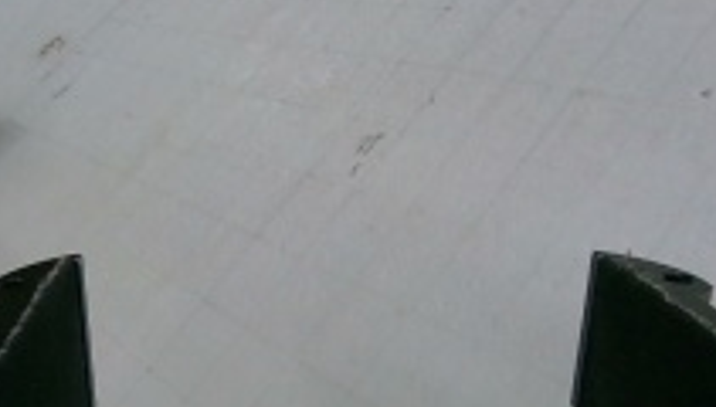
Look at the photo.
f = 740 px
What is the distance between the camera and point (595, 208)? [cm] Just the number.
16.7
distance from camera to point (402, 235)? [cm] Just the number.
18.6
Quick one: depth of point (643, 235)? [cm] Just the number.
15.9
